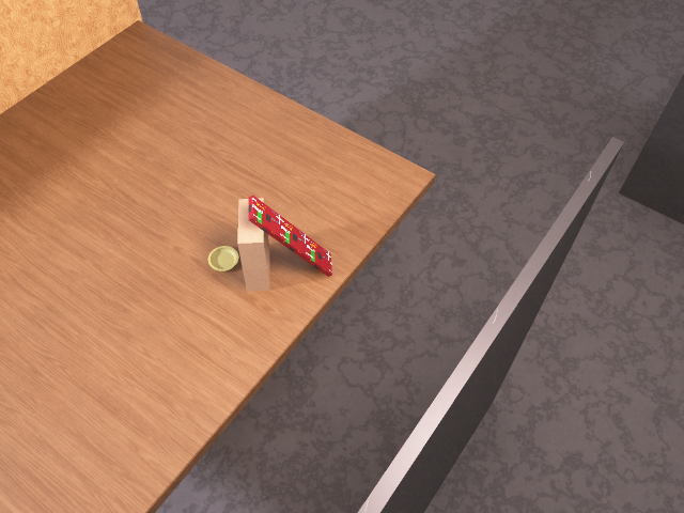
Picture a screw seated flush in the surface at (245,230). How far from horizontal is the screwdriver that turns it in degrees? 90°
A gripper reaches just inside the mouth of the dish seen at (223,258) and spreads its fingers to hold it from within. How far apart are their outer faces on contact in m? 0.05 m
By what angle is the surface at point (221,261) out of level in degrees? 1°
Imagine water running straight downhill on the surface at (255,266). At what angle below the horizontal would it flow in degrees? 90°
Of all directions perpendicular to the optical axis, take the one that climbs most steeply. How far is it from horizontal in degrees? 35°
